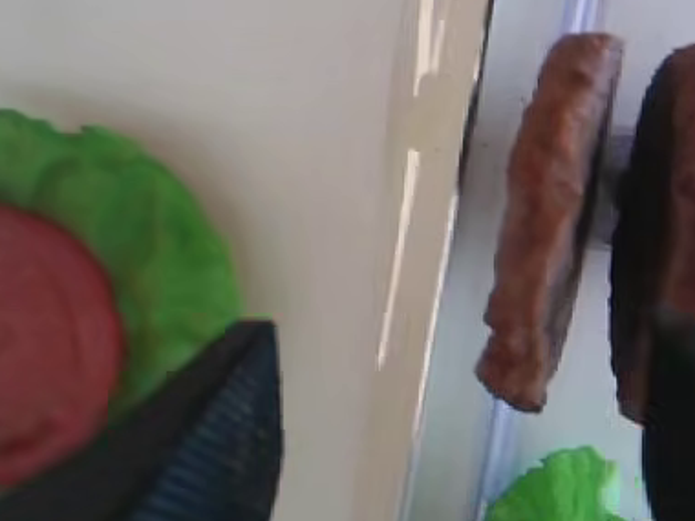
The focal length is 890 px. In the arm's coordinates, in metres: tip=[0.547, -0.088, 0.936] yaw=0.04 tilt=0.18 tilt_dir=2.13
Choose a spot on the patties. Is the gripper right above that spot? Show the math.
Patties: pixel (545, 216)
Where the gripper would land: (487, 253)
Error right in the image ≈ 0.011 m
Error up in the image ≈ 0.010 m
Image right, in the arm's axes = (cos(yaw), sin(yaw)) = (cos(0.04), sin(0.04)) = (0.999, 0.040)
Image up, in the arm's axes = (-sin(yaw), cos(yaw)) = (-0.040, 0.999)
Move = error right × image right + error up × image up = 0.011 × (0.999, 0.040) + 0.010 × (-0.040, 0.999) = (0.011, 0.010) m
New position = tip + move = (0.547, -0.088) + (0.011, 0.010) = (0.558, -0.078) m
Distance to move = √(0.011² + 0.010²) = 0.015 m
Lined up (within 0.02 m)? 0.015 < 0.02, so yes
